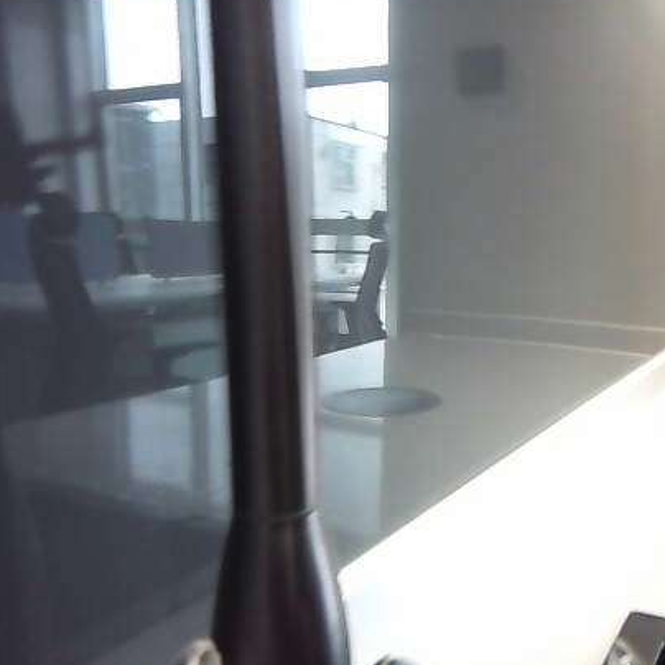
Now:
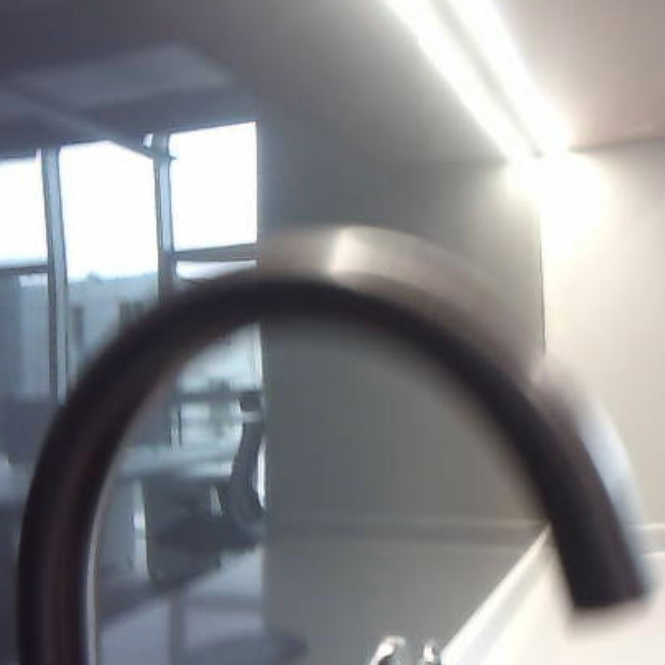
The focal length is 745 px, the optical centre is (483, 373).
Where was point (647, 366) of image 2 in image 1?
out of view
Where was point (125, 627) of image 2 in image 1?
hidden
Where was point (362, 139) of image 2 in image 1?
out of view
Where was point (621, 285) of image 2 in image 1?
out of view
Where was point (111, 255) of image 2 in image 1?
out of view
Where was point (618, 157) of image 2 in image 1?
out of view
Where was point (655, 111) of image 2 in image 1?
out of view
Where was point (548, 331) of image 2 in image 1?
out of view
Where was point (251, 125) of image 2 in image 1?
out of view
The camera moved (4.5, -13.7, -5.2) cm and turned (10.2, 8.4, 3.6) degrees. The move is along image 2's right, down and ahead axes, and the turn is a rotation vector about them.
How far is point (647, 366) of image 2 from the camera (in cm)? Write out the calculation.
Match in image 1: out of view, so can't triangulate
Estimated depth ≈ 135.8 cm
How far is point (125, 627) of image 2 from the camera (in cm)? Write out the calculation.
Match in image 1: hidden, so can't triangulate
Estimated depth ≈ 39.4 cm
